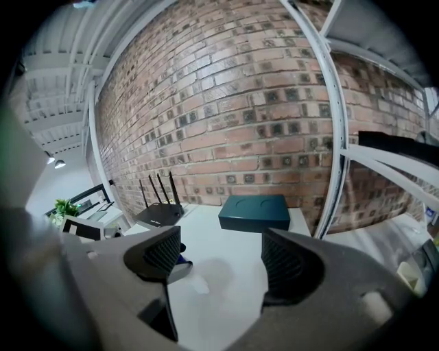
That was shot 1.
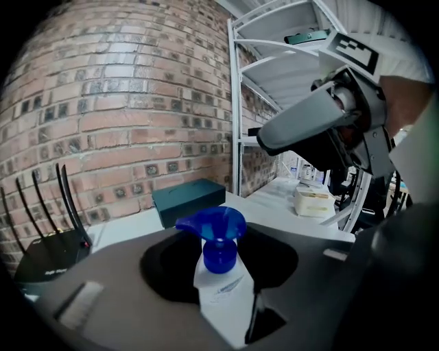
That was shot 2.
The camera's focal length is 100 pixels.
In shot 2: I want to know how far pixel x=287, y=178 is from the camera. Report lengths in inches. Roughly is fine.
Roughly 44 in.
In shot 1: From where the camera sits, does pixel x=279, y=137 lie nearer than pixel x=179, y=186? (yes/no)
Yes.
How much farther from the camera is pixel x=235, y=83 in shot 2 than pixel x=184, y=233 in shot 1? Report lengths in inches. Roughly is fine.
3 in.
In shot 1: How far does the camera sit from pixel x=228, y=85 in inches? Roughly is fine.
Roughly 13 in.
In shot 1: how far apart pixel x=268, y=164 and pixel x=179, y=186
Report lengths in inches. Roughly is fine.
Roughly 19 in.
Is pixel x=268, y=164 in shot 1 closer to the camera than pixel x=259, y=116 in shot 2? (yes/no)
Yes.
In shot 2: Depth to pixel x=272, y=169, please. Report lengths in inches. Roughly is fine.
Roughly 44 in.
